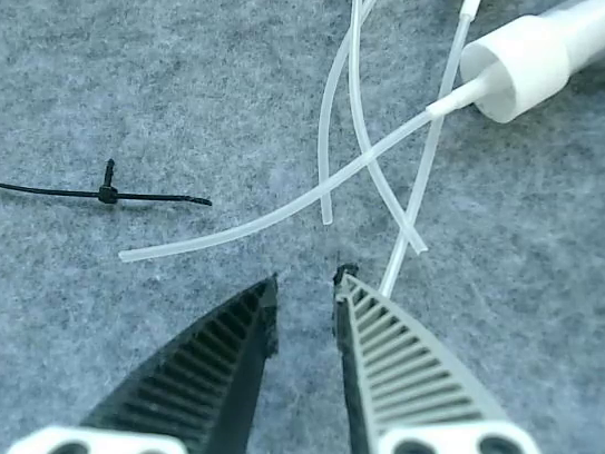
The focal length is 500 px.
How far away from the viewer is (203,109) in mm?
161

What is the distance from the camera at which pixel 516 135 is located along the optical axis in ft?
0.46

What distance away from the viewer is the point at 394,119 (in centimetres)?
14.9

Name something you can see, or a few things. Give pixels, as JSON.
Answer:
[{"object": "black cable tie", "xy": [101, 193]}]

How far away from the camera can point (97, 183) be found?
16.2 cm

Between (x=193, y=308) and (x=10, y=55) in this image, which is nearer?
(x=193, y=308)

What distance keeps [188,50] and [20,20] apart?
7.1 centimetres

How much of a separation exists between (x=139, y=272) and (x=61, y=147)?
0.176 ft

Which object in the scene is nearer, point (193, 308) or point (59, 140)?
point (193, 308)

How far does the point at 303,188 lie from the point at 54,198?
0.08 meters

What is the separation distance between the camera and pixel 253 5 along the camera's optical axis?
167 millimetres

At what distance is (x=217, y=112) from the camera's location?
16.0 cm

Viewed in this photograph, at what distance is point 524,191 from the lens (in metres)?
0.14

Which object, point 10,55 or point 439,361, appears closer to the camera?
point 439,361

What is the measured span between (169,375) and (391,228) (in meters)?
0.07

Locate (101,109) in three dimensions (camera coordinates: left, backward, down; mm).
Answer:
(68, -168, -40)

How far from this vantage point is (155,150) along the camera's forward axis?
0.16 meters

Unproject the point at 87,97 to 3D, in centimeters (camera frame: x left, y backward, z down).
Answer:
(7.4, -17.1, -4.4)
